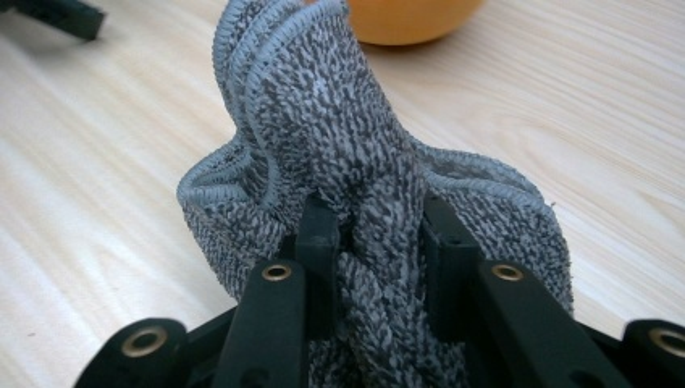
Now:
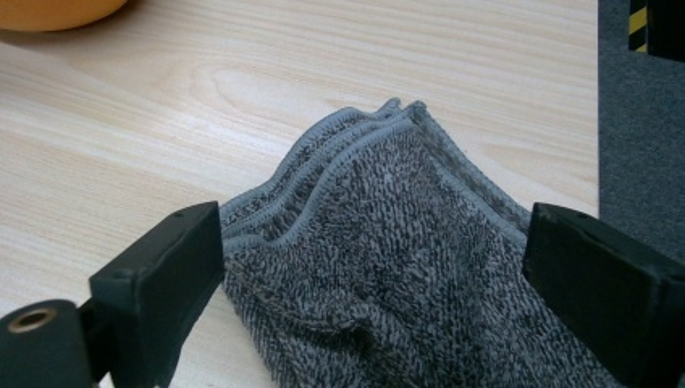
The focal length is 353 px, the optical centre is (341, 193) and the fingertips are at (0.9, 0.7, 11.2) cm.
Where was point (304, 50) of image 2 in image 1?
[612, 130]
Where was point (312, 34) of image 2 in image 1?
[621, 115]
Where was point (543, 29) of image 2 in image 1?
out of view
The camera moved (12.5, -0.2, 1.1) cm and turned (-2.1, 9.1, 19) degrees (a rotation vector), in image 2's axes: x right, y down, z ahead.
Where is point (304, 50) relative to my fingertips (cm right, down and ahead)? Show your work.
Match in image 1: (612, 130)
Lens distortion: small
With the camera's turn undone = (612, 130) rotated by (2.1, -9.1, -19) degrees = (502, 54)
Shift in x = 502 - 304 = 198 px
Pixels from centre = 502 - 341 = 161 px
Depth = (focal length * move right - pixels from centre * move ahead) / shift = (353 * 12.5 - 161 * 1.1) / 198 = (4412.5 - 177.1) / 198 = 4235.4 / 198 = 21.4 cm
Right of the camera = (x - centre x) * depth / focal length = (304 - 341) * 21.4 / 353 = -2.2 cm
Down from the camera = (y - centre y) * depth / focal length = (50 - 193) * 21.4 / 353 = -8.7 cm
Offset = (right, down, depth) - fingertips = (-2.2, -8.7, 21.4) - (0.9, 0.7, 11.2) = (-3.1, -9.4, 10.2) cm
Between the fingers? no
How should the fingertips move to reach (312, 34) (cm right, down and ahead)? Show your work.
Match in image 1: (621, 115)
Lens distortion: small
With the camera's turn undone = (621, 115) rotated by (2.1, -9.1, -19) degrees = (505, 38)
Shift in x = 505 - 312 = 193 px
Pixels from centre = 505 - 341 = 164 px
Depth = (focal length * move right - pixels from centre * move ahead) / shift = (353 * 12.5 - 164 * 1.1) / 193 = (4412.5 - 180.4) / 193 = 4232.1 / 193 = 21.9 cm
Right of the camera = (x - centre x) * depth / focal length = (312 - 341) * 21.9 / 353 = -1.8 cm
Down from the camera = (y - centre y) * depth / focal length = (34 - 193) * 21.9 / 353 = -9.9 cm
Offset = (right, down, depth) - fingertips = (-1.8, -9.9, 21.9) - (0.9, 0.7, 11.2) = (-2.7, -10.6, 10.7) cm
Between the fingers? no
